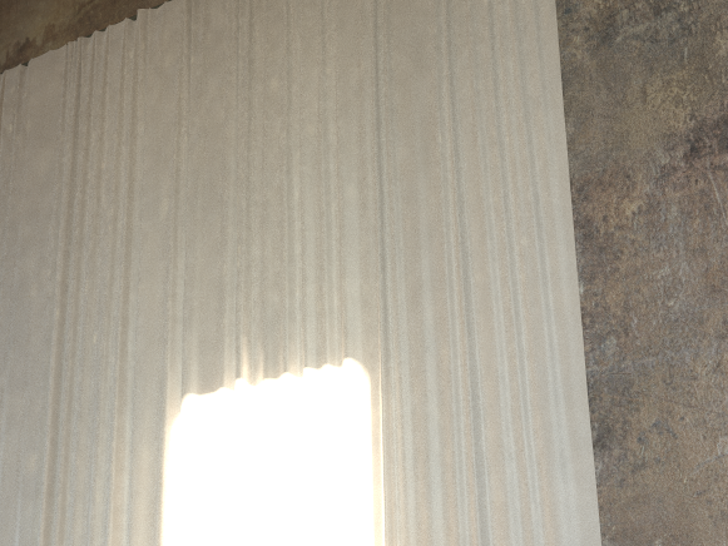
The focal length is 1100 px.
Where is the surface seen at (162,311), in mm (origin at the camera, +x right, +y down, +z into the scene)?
(-1817, 351, 10065)

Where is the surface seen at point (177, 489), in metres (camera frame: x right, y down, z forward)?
(-1.60, 1.83, 9.27)

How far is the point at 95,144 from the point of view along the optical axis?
1130 centimetres

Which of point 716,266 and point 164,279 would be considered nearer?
point 716,266

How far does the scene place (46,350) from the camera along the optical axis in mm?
10608

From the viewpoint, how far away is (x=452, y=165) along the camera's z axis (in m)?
9.01

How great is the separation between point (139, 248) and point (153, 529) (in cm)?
278

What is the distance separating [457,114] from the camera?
9.27 metres

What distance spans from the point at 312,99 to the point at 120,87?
2.38 meters

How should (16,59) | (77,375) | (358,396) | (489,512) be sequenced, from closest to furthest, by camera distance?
(489,512) → (358,396) → (77,375) → (16,59)

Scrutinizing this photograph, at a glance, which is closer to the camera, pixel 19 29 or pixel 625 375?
pixel 625 375

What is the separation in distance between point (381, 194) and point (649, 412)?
9.72 feet

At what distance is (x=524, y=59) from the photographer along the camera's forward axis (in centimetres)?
913

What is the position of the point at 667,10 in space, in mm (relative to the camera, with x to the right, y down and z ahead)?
(2314, -1964, 8837)

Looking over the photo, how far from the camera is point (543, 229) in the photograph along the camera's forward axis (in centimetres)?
844

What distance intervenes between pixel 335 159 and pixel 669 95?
2.82 meters

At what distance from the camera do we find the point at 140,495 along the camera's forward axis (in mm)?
9344

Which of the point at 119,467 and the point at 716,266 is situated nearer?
the point at 716,266

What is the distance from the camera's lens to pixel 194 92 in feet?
35.7

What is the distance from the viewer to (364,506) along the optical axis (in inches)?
325

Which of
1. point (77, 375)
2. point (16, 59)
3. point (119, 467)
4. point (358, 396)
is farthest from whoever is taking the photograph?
point (16, 59)

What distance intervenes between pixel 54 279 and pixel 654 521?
638 cm

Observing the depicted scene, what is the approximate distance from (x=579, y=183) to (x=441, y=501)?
2655mm
